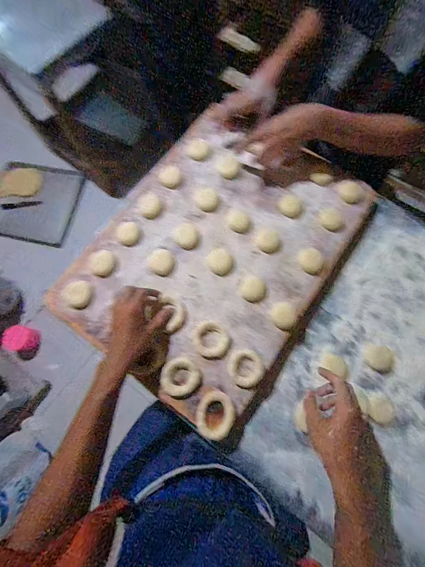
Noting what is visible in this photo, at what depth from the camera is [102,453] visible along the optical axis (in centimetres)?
37.4

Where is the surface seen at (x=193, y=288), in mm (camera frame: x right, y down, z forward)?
(-37, 10, 495)

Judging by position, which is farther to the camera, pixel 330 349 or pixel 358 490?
pixel 330 349

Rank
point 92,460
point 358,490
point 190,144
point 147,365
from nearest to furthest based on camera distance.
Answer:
point 358,490 → point 92,460 → point 147,365 → point 190,144

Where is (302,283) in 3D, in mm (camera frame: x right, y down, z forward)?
(173, 0, 500)

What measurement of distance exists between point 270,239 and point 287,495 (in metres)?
0.45

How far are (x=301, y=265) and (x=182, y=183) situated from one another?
0.999 ft

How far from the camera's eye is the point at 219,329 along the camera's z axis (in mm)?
478

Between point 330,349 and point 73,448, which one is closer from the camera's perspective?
point 73,448

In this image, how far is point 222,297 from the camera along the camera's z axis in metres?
0.49

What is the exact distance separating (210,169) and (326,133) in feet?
0.80

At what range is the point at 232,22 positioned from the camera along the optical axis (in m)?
0.50

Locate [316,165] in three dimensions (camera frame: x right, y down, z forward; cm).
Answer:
(22.3, -25.4, 55.8)

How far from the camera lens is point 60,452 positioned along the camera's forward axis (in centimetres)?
34.5

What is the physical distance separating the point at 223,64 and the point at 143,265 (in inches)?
17.84

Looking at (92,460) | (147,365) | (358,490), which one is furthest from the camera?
(147,365)

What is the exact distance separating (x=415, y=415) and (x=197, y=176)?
626mm

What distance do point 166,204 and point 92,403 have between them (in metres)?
0.39

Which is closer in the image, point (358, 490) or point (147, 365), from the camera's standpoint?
point (358, 490)

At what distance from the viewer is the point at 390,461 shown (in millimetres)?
456

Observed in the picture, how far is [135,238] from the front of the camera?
0.52 m

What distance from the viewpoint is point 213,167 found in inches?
22.51

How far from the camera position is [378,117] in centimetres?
50.0
